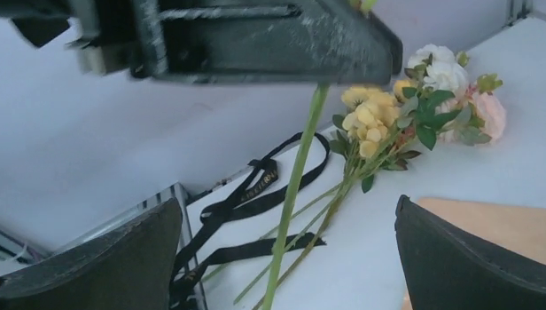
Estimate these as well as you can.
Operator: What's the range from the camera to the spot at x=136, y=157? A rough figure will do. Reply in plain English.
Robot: Close to 26 in.
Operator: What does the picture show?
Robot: A dark gripper holds a green stem above a white surface with flowers, a black strap and a flat tan item on it.
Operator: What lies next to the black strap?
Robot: Flowers
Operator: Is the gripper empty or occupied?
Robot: Occupied
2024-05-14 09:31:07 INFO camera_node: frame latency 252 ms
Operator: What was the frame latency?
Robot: 252 ms
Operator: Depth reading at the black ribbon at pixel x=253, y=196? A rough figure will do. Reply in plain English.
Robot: 25 in from the camera.
